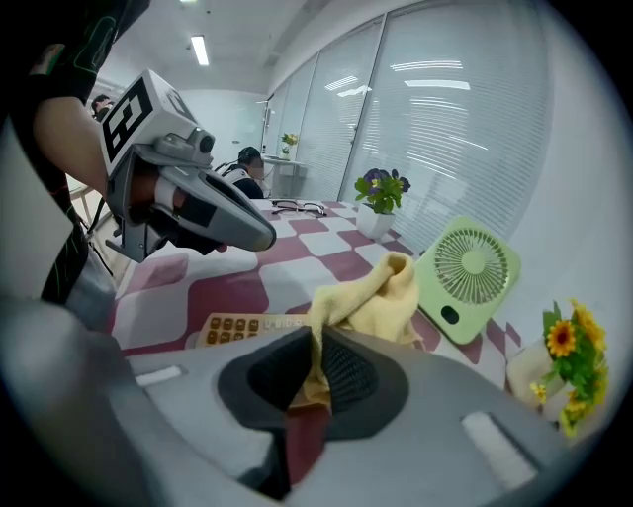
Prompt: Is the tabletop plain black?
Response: No, it's checkered

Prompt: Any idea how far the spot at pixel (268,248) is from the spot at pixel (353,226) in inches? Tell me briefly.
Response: Best guess: 11.4 in.

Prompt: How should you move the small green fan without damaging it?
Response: Hold its outer frame, not the grille

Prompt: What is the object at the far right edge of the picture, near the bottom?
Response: A pot of yellow flowers

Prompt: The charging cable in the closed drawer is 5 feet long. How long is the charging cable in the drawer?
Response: 5 feet

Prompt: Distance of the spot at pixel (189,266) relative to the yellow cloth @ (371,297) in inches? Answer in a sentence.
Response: It's about 8.4 in.

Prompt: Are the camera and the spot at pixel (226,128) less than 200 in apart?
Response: yes

